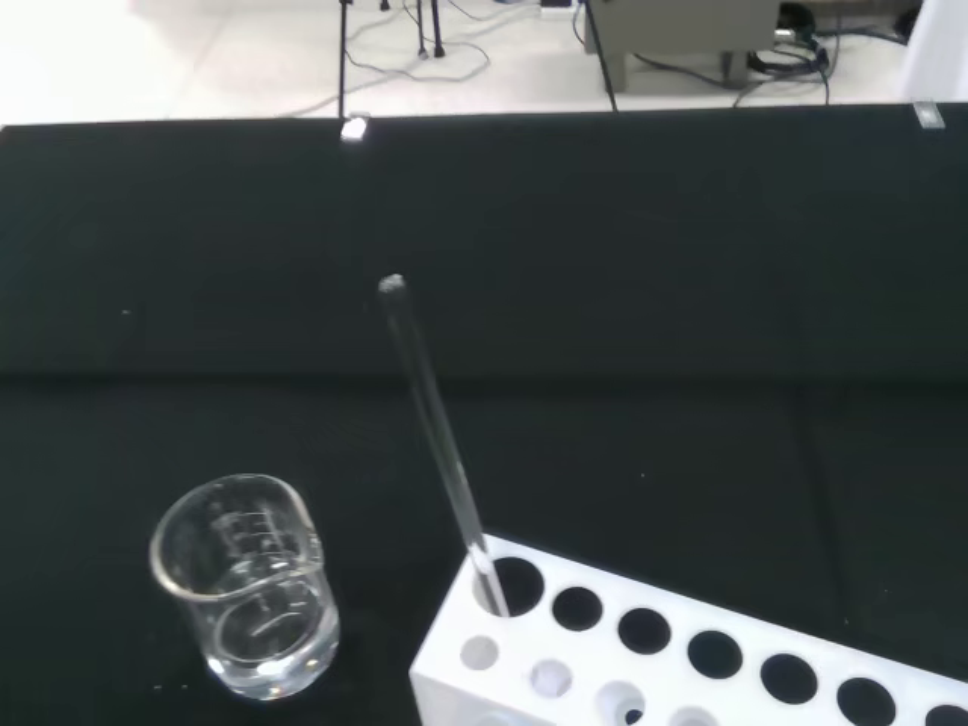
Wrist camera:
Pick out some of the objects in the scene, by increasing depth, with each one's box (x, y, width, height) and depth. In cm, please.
1. glass stirring rod: [378, 275, 132, 342], 29.8 cm
2. white test tube rack: [410, 537, 558, 189], 37.2 cm
3. clear glass beaker: [150, 475, 189, 225], 46.7 cm

